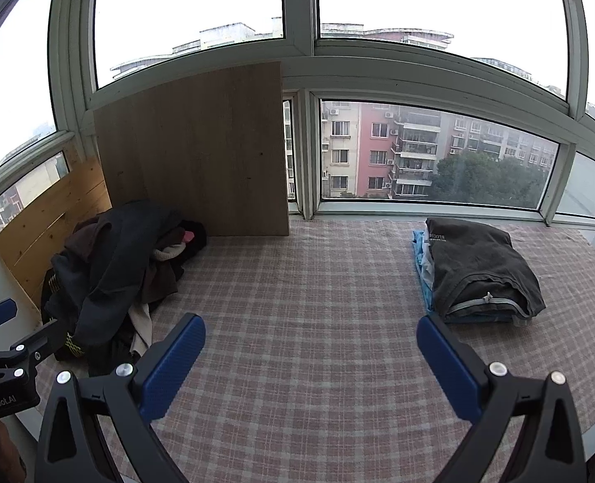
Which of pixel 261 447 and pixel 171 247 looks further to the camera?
pixel 171 247

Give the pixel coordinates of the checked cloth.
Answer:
(309,296)

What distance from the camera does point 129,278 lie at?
386 mm

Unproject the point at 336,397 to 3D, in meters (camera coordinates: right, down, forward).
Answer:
(0.054, 0.223, 0.310)

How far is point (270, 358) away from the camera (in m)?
0.37

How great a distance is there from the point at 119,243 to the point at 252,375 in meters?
0.33

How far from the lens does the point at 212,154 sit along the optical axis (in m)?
0.51

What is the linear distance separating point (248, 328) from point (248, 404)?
0.14 metres

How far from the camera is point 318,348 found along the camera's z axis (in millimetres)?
378

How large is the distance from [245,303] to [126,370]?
0.41 meters

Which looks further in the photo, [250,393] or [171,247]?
[171,247]

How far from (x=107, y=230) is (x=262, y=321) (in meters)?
0.34

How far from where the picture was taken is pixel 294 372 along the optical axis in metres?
0.35

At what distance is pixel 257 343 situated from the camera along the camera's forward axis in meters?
0.39

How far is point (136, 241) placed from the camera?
405mm

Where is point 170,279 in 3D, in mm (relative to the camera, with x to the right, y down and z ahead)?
(-258, 77, 465)

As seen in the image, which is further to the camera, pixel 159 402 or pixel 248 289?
pixel 248 289

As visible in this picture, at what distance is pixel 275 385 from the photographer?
1.084ft
